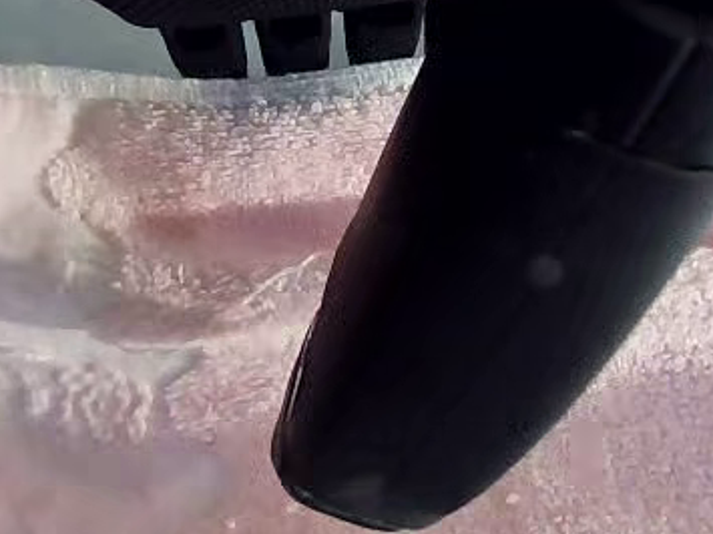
What is the direct line distance between the spot at pixel (306, 157) and the spot at pixel (416, 117)? Answer in cm.
Answer: 10.1
Pick the farther one: the spot at pixel (416, 117) or the spot at pixel (711, 494).
Answer: spot at pixel (711, 494)
i need the depth for the spot at pixel (310, 129)
Answer in cm.
Answer: 14.8
Tell me if the spot at pixel (392, 484) is beyond 10cm from the camera.
Answer: No
closest to cam between the spot at pixel (360, 268) and the spot at pixel (306, 157)?
Answer: spot at pixel (360, 268)
The spot at pixel (362, 450) — depth? Answer in cm.
Answer: 7.0
Find the real distance, not the image one, between the spot at pixel (360, 268) and the spot at pixel (310, 129). Answer in cm.
Answer: 9.4
